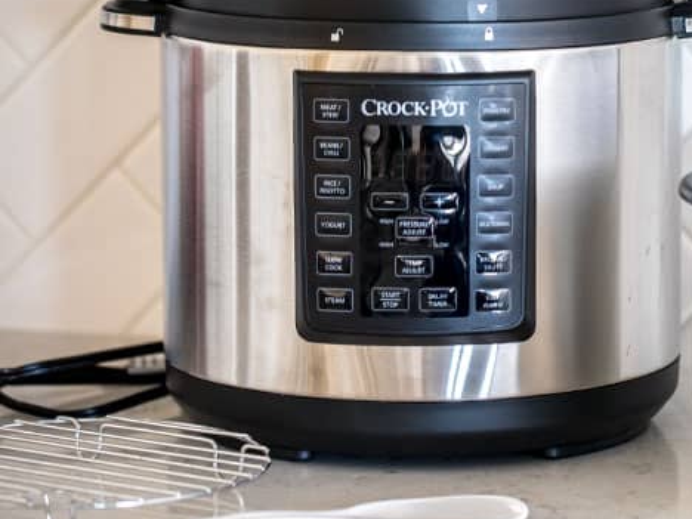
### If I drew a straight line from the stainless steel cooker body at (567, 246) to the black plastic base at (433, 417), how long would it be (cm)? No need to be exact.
Just about 11 centimetres.

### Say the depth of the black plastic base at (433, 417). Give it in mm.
About 1359 millimetres.

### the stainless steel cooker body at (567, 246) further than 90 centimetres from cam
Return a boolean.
True

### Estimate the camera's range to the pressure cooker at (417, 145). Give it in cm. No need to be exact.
I'd estimate 135 centimetres.

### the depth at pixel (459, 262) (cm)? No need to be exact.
I'd estimate 136 centimetres.

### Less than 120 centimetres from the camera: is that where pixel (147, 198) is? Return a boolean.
False

